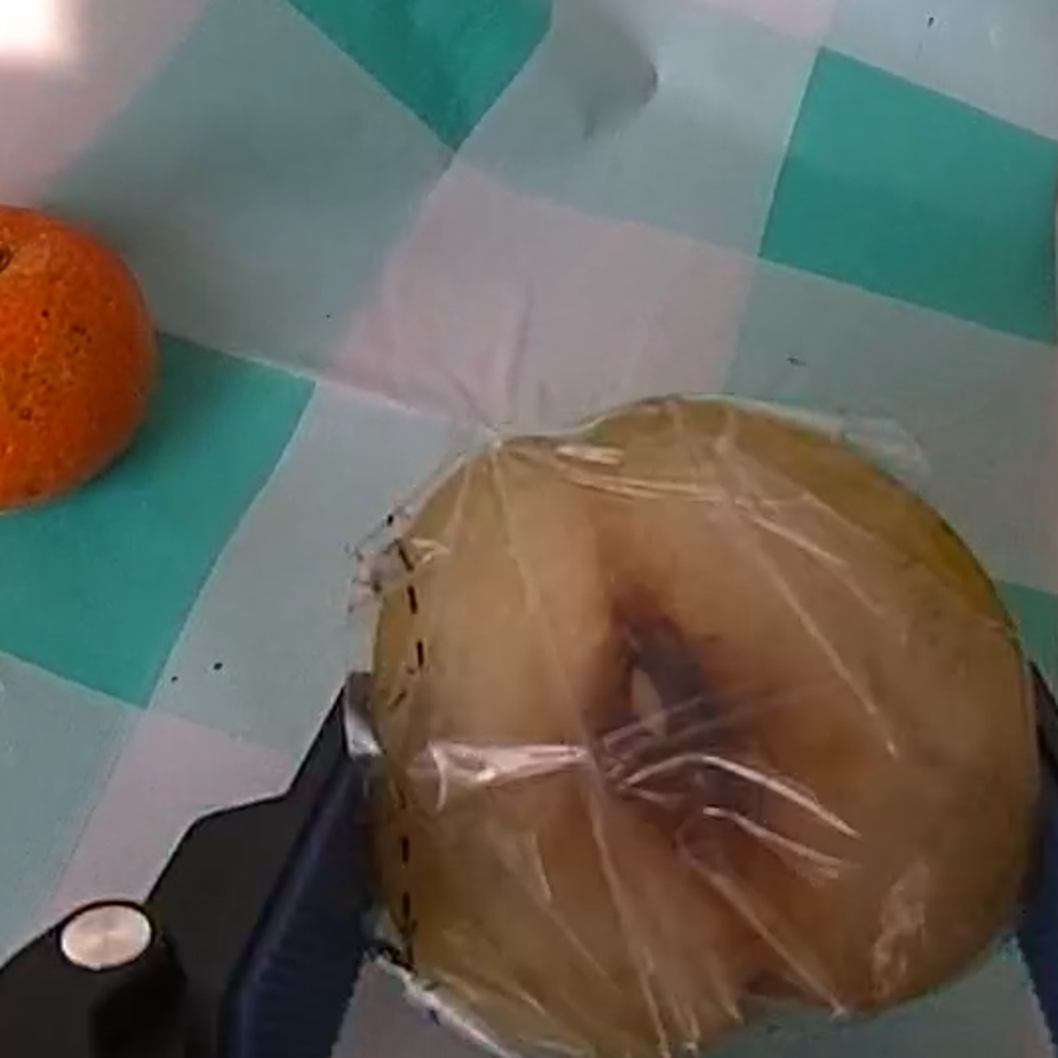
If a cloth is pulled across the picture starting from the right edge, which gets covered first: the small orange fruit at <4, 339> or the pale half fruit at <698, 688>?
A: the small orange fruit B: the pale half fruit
B
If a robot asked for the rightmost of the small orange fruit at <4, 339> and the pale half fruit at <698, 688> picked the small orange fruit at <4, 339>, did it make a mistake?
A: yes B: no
A
